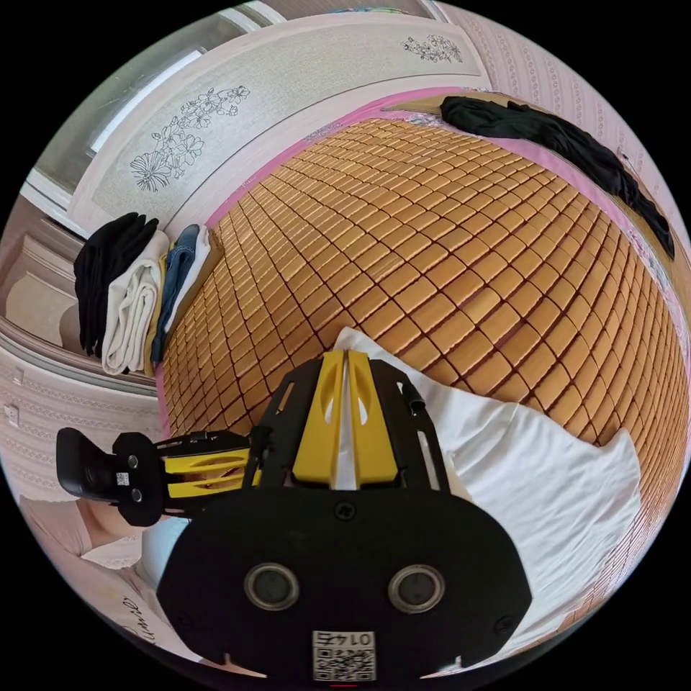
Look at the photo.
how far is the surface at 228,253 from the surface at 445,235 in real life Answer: About 405 millimeters.
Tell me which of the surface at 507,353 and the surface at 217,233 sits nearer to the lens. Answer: The surface at 507,353 is in front.
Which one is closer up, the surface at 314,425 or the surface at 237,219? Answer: The surface at 314,425 sits closer.
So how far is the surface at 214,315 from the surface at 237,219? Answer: roughly 289 millimeters
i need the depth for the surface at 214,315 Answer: About 306 millimeters.
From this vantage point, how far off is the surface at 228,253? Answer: The surface at 228,253 sits about 353 millimeters away.
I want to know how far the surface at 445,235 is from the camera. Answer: Roughly 183 millimeters.
